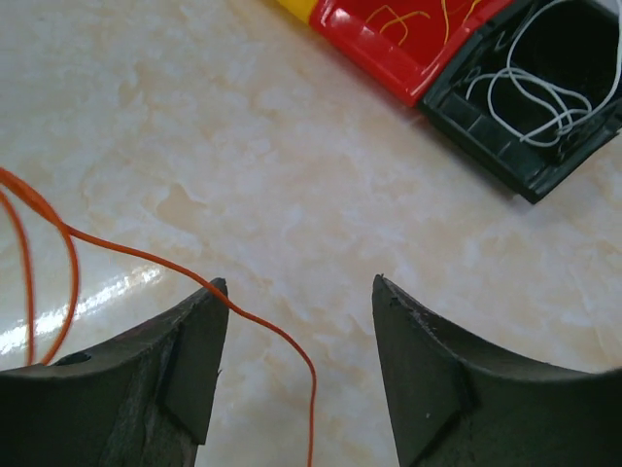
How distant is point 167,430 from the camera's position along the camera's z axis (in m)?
0.086

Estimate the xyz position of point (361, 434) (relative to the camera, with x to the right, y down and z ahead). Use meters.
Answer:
(0.029, 0.113, 0.217)

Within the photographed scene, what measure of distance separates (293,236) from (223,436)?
5.07 inches

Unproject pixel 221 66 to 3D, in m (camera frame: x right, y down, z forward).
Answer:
(-0.077, -0.146, 0.326)

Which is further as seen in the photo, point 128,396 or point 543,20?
point 543,20

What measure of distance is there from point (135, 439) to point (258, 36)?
0.359 meters

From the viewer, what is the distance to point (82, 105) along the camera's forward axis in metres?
0.284

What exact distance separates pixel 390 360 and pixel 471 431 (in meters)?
0.060

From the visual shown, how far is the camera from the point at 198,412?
11.1 centimetres

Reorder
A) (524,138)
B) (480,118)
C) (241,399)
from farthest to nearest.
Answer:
(524,138), (480,118), (241,399)

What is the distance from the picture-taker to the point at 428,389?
3.50 inches

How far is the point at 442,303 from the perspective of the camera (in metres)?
0.263

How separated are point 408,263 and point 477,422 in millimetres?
213

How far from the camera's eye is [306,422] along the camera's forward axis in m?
0.215

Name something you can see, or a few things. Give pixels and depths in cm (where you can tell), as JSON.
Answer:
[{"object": "white cable", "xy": [541, 98]}, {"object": "red tray", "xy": [389, 50], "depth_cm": 30.5}, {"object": "black tray", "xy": [487, 146], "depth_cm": 28.8}]

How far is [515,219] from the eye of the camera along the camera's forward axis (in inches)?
12.07

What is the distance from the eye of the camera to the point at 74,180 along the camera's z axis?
257 millimetres

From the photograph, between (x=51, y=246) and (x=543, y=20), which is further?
(x=543, y=20)
